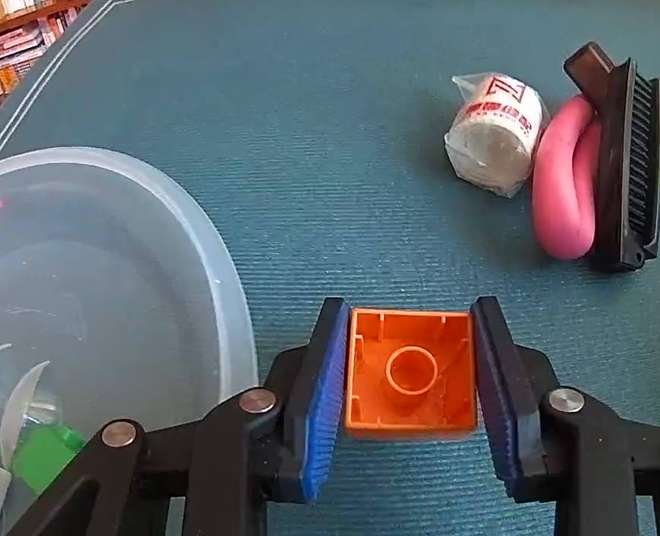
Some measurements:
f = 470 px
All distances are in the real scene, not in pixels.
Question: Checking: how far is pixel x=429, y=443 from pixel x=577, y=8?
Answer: around 37.3 centimeters

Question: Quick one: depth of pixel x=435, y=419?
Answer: around 10.5 centimeters

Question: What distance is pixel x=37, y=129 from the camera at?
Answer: around 27.0 centimeters

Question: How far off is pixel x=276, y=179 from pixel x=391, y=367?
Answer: around 13.0 centimeters

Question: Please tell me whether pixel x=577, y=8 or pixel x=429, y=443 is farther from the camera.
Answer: pixel x=577, y=8

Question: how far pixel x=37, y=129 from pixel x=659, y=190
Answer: around 36.6 centimeters

